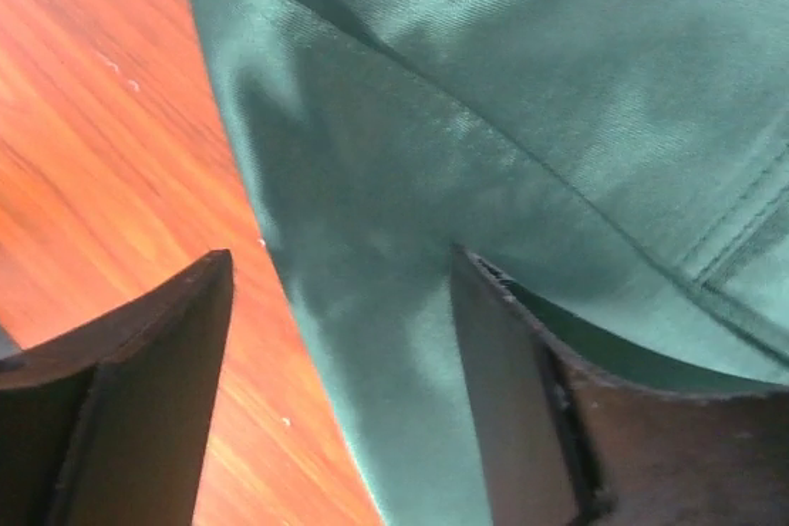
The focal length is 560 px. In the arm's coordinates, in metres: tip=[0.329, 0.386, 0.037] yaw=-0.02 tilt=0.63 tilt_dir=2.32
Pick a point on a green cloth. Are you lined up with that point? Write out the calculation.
Green cloth: pixel (512, 50)
Where the gripper would land if it went straight down: (371, 229)
Offset right in the picture ≈ 0.034 m
Offset up in the picture ≈ 0.056 m
Picture right, in the arm's axes = (cos(yaw), sin(yaw)) = (cos(-0.02), sin(-0.02)) = (1.000, -0.020)
Picture up, in the arm's axes = (-sin(yaw), cos(yaw)) = (0.020, 1.000)
Move = offset right × picture right + offset up × picture up = 0.034 × (1.000, -0.020) + 0.056 × (0.020, 1.000) = (0.035, 0.055) m
Target = tip + move = (0.329, 0.386) + (0.035, 0.055) = (0.364, 0.441) m
Distance to move = √(0.035² + 0.055²) = 0.065 m
Lined up (within 0.02 m)? 0.065 ≥ 0.02, so no
